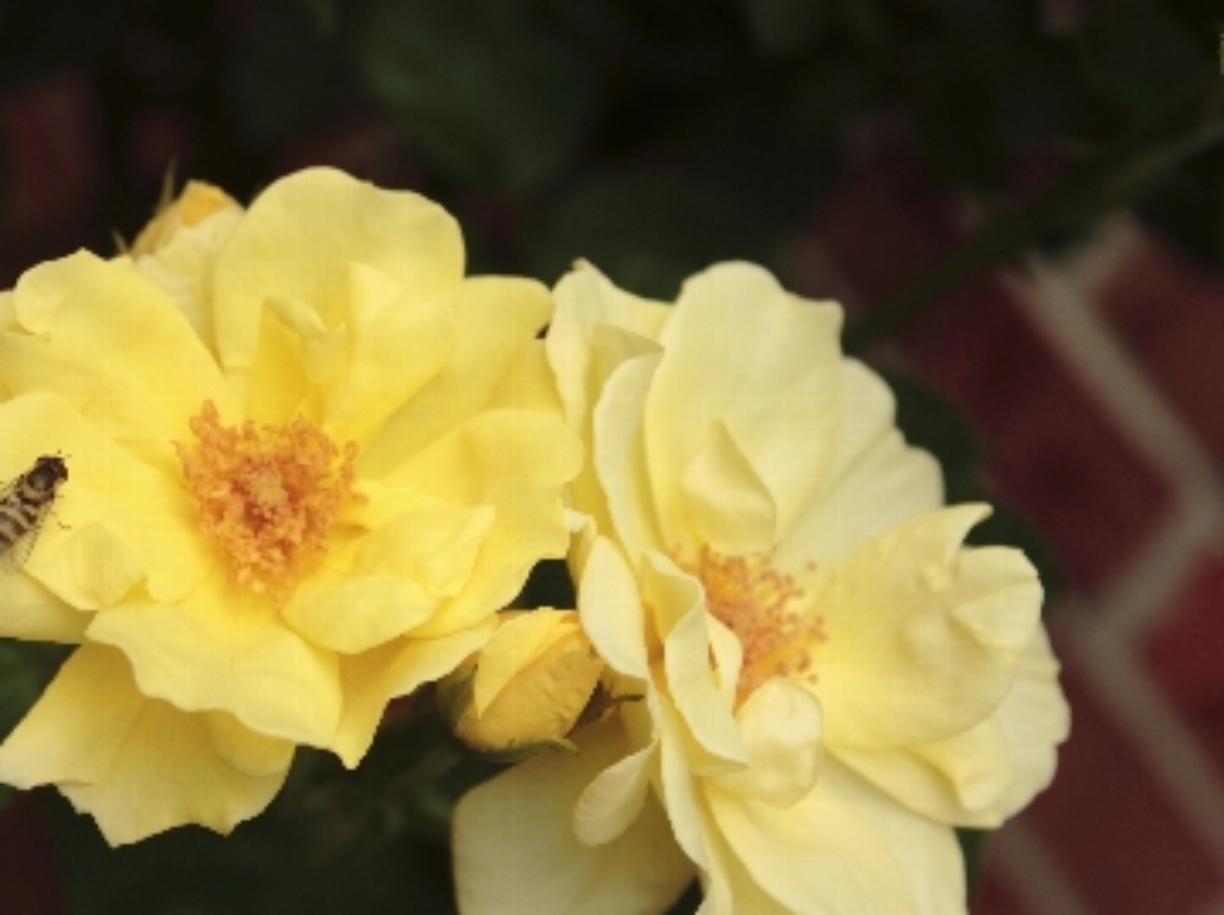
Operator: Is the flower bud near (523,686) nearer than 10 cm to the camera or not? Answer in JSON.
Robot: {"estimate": false}
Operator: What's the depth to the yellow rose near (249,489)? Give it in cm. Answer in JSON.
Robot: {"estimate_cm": 24.5}
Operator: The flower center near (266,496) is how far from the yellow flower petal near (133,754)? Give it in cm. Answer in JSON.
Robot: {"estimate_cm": 3.1}
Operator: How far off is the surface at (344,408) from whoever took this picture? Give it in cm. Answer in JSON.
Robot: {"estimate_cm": 24.8}
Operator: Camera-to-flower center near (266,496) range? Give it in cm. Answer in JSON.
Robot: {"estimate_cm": 24.3}
